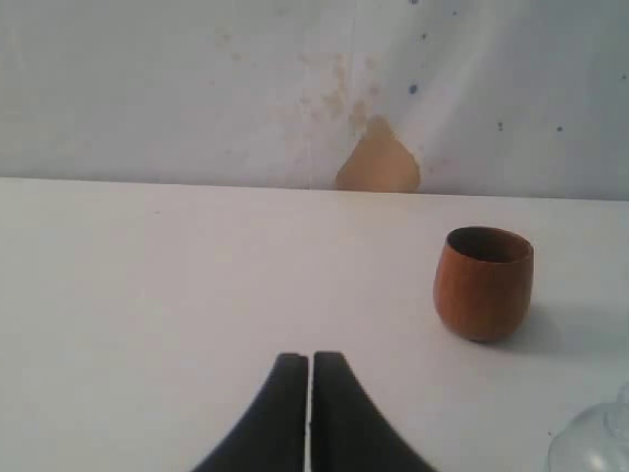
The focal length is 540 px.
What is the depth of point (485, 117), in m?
0.69
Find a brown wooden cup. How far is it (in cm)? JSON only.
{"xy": [483, 279], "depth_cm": 40.9}
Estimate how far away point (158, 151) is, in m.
0.74
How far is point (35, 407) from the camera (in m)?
0.38
